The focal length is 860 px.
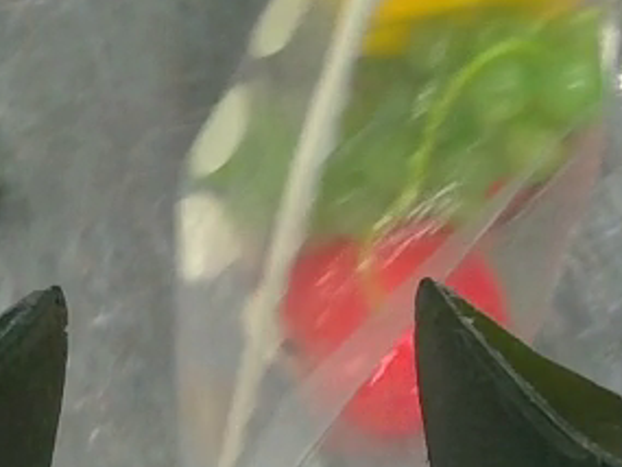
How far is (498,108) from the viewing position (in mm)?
231

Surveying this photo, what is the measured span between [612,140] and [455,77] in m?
0.17

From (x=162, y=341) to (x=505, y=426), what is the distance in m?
0.34

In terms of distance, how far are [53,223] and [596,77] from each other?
1.010ft

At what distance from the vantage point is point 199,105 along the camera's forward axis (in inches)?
16.82

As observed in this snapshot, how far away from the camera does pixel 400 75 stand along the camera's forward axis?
240mm

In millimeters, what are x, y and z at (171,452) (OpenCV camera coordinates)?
(-69, 108, 420)

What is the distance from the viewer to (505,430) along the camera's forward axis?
9.9 centimetres

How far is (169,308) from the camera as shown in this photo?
1.394 feet

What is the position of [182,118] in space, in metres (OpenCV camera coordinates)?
(-0.066, -0.058, 0.430)

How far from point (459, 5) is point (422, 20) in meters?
0.01

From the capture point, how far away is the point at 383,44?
0.765 feet

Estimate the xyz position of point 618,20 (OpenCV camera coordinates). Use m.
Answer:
(0.133, -0.092, 0.377)

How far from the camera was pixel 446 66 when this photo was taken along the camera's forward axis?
236 millimetres

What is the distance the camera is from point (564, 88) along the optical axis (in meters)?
0.22

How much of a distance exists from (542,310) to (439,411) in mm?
258

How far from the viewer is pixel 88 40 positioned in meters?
0.45
